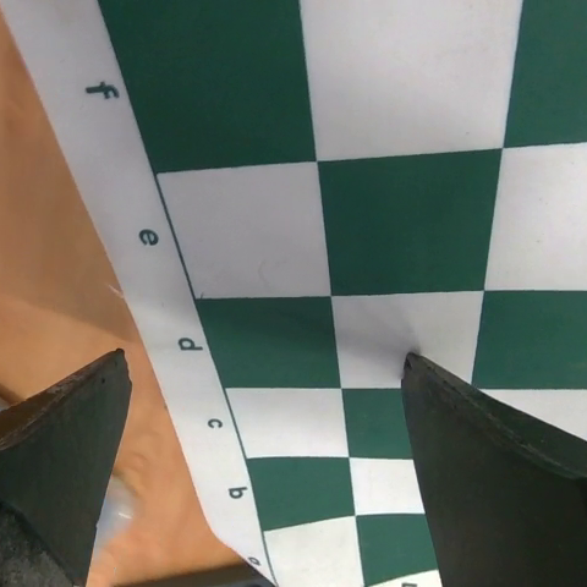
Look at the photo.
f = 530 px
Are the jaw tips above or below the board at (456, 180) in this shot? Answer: below
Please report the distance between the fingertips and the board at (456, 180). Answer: 7.0 cm
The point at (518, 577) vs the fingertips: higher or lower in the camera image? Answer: lower
